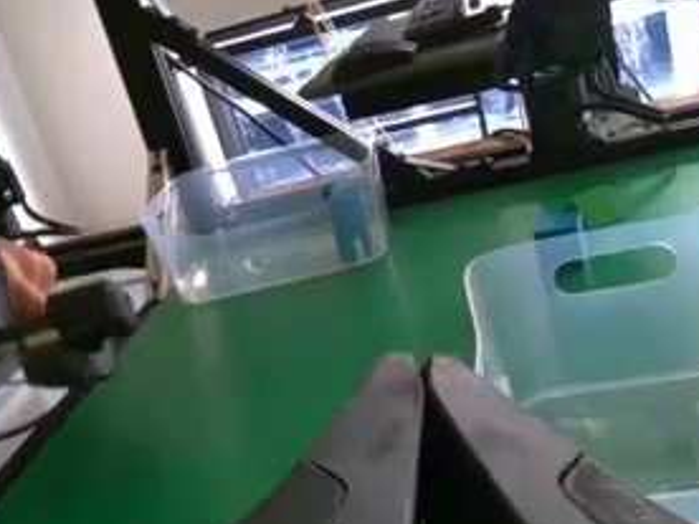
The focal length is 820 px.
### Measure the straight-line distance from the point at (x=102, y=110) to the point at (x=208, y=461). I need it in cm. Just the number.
317.3

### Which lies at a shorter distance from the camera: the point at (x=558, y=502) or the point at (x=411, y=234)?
point at (x=558, y=502)

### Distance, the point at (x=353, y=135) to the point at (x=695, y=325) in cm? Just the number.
41.1

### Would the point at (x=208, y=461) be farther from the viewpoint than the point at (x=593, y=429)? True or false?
true

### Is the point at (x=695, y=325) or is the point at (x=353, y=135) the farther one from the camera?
point at (x=353, y=135)

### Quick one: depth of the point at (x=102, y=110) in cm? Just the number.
339.7

